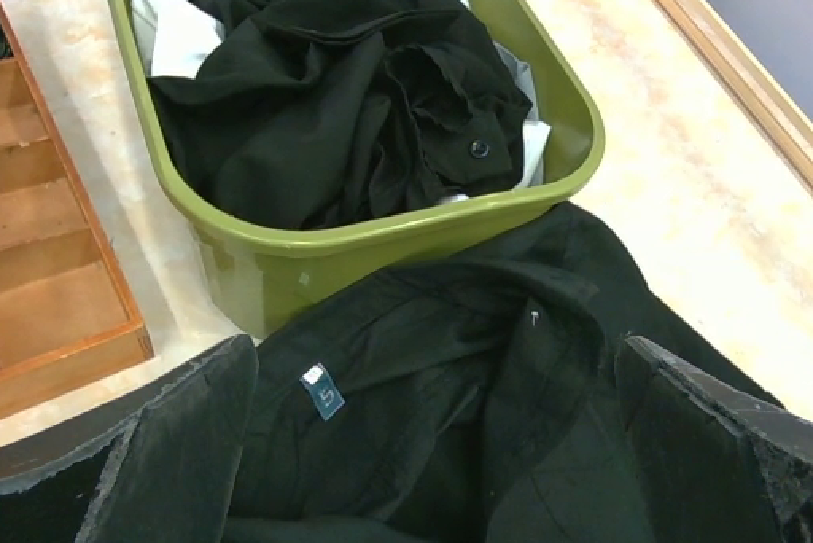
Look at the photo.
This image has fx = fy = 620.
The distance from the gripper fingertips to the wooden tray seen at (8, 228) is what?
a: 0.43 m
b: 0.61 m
a
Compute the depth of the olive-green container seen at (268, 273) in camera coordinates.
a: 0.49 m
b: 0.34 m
b
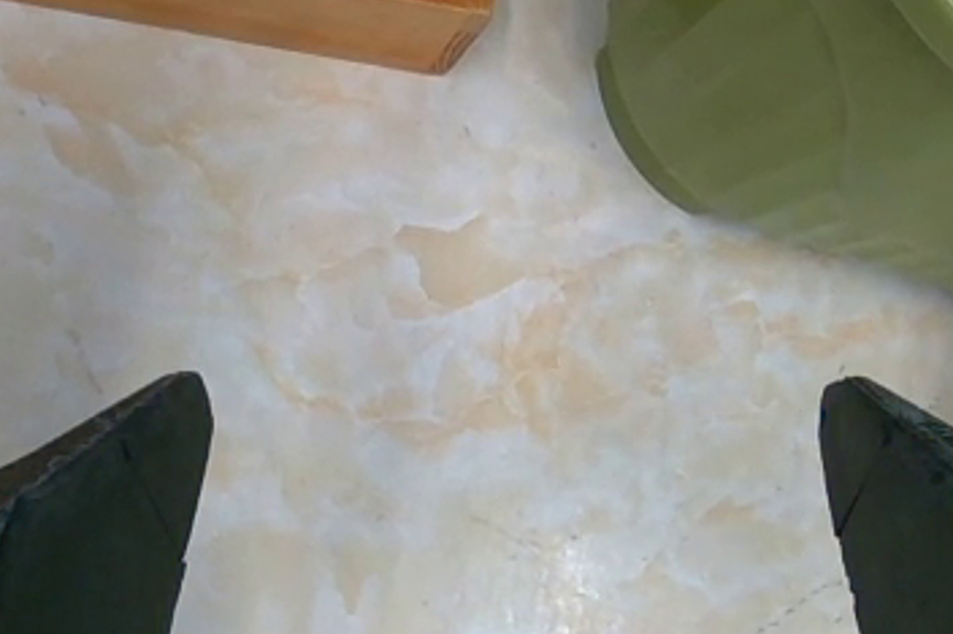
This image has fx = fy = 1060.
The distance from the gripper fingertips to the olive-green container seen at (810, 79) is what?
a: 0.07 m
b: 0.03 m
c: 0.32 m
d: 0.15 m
d
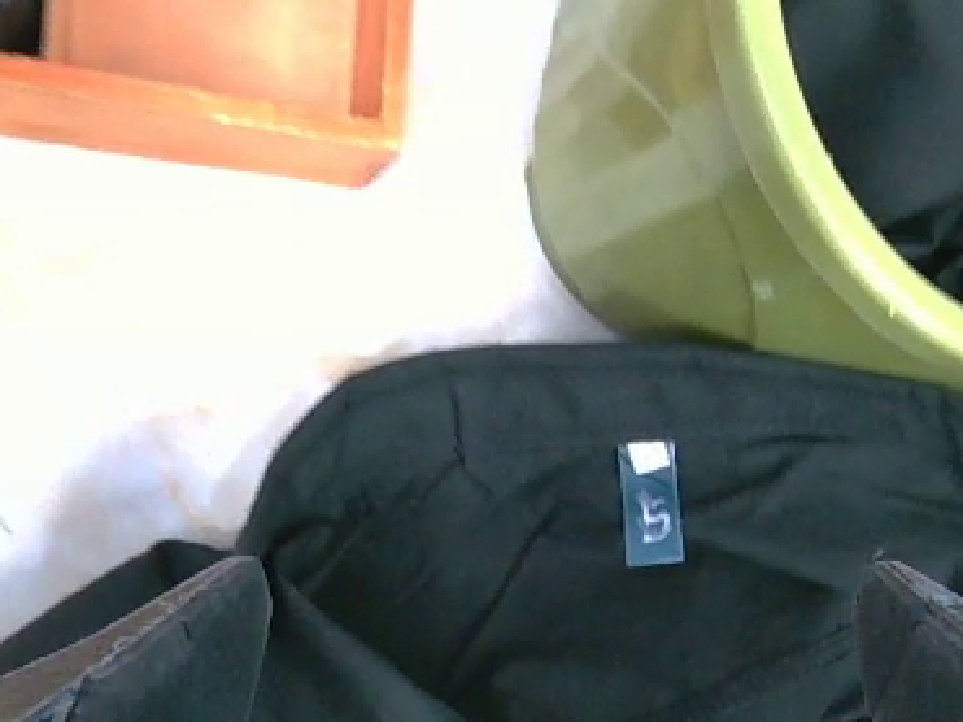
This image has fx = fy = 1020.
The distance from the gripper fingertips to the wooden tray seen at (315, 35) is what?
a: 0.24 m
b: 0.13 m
a
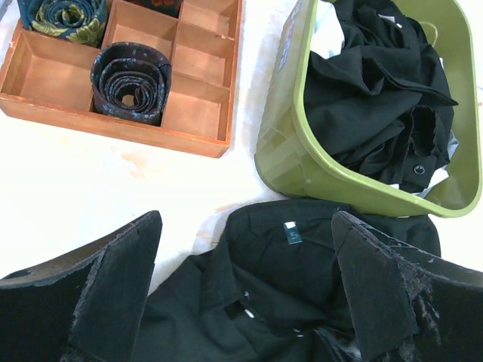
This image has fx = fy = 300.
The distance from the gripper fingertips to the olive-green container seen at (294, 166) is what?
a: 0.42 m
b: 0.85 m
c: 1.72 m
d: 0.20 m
d
